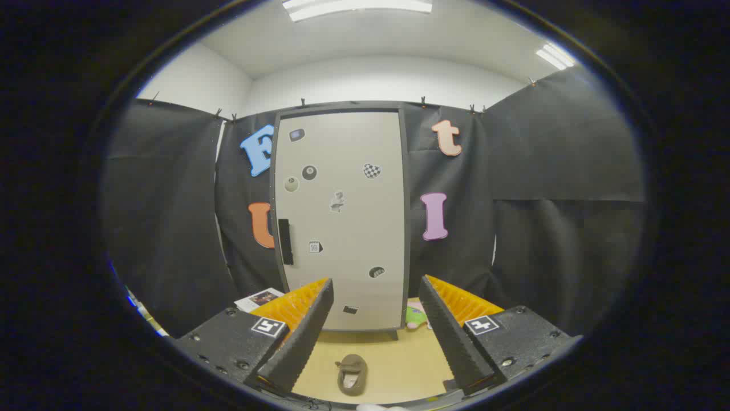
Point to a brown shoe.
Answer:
(351, 374)

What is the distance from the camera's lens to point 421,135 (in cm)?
107.5

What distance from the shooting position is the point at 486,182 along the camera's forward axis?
1.051 m

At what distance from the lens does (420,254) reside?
1.081 m

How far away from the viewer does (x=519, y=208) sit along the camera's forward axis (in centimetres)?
81.5

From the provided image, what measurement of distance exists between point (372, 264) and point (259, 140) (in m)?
1.148

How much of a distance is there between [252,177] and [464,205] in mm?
1374

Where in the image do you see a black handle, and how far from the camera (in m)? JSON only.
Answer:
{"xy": [285, 241], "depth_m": 0.496}

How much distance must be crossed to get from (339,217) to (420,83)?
1367 millimetres

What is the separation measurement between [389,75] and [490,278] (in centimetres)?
191.6

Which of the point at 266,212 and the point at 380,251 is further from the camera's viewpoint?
the point at 266,212

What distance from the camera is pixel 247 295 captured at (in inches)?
36.67

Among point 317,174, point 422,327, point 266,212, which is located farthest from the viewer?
point 266,212

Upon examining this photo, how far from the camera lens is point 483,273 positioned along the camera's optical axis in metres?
1.043

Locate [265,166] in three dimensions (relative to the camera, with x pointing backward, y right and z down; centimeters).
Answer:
(-99.4, -66.0, -29.2)

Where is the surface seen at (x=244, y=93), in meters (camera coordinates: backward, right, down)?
(-1.055, -1.193, -1.239)

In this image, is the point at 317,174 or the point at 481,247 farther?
the point at 481,247

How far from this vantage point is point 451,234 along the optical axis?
1.077 meters

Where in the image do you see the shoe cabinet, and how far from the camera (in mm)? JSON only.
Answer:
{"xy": [341, 217], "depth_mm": 508}

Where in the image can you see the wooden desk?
[399, 365]

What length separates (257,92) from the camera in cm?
106.1
